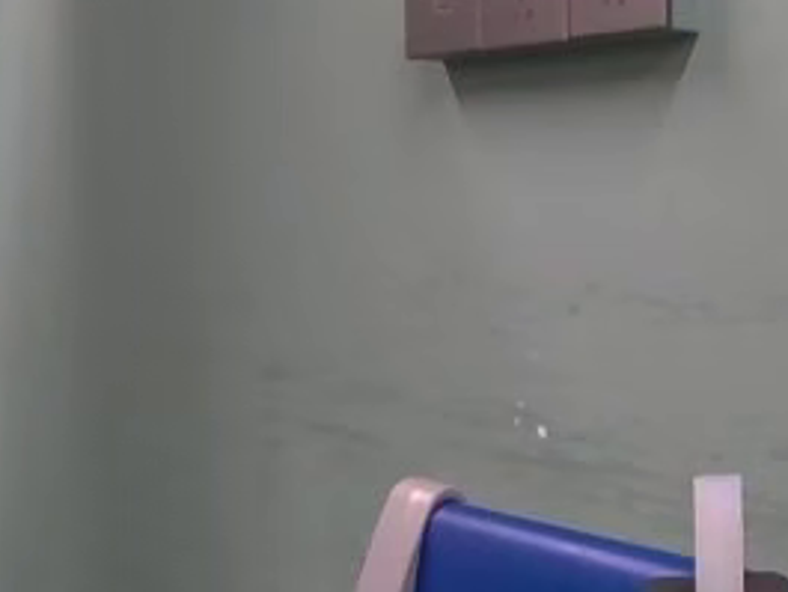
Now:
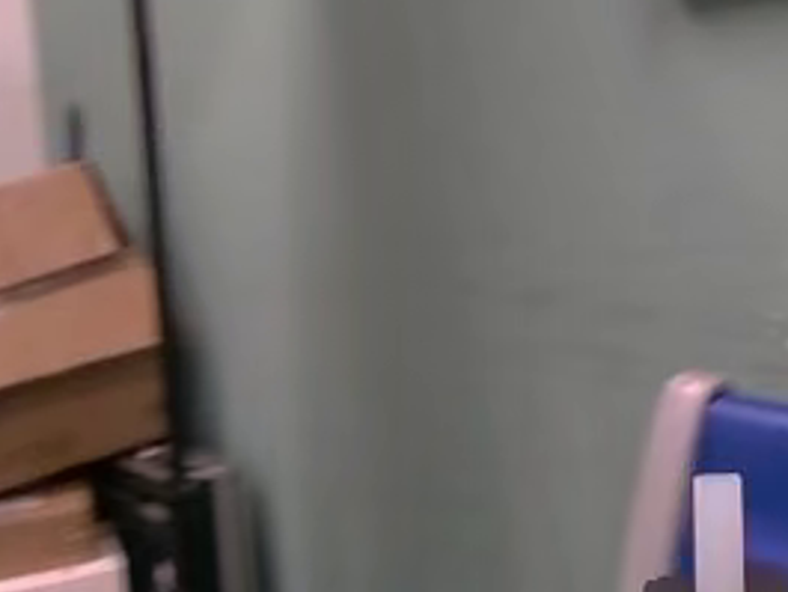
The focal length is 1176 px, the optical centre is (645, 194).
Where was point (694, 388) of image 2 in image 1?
[420, 494]
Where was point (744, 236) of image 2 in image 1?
[496, 322]
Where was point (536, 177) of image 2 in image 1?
[286, 246]
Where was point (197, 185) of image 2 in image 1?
out of view
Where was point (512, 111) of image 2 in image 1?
[266, 176]
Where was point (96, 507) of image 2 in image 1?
out of view
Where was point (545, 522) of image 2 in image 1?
out of view
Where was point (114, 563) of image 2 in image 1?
out of view
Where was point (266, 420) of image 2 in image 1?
out of view
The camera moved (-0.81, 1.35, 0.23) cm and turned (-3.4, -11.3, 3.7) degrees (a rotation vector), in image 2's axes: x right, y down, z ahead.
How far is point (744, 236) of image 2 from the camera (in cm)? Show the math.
Match in image 1: (496, 322)
Lens distortion: small
Without the rotation = (496, 322) rotated by (3.4, 11.3, -3.7) degrees = (735, 253)
Parallax in y = 253 - 236 = 17 px
Pixels from centre = 253 - 194 = 59 px
Depth = (focal length * move down - pixels from centre * move ahead) / parallax = (1176 * 1.35 - 59 * 0.23) / 17 = (1587.6 - 13.57) / 17 = 1574.03 / 17 = 92.6 cm
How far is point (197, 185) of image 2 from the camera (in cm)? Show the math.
Match in image 1: out of view, so can't triangulate
Depth: about 183.8 cm
